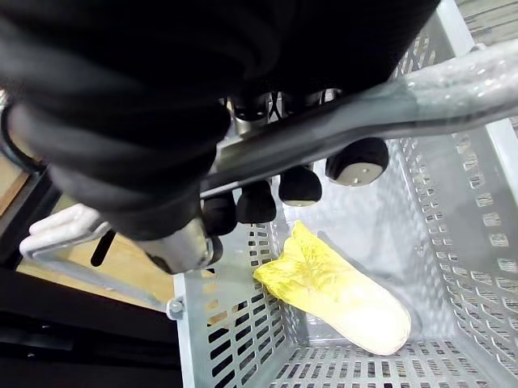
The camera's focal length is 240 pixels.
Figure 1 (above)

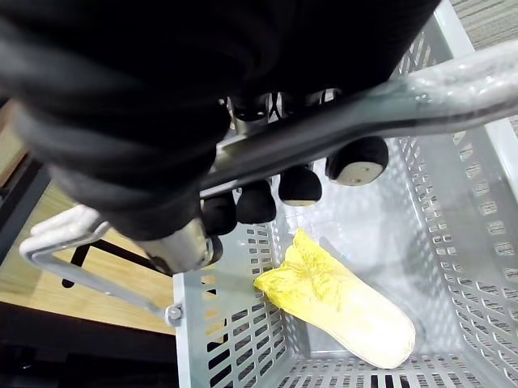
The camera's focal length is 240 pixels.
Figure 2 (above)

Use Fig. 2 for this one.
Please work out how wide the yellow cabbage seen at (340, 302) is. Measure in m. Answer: 0.072 m
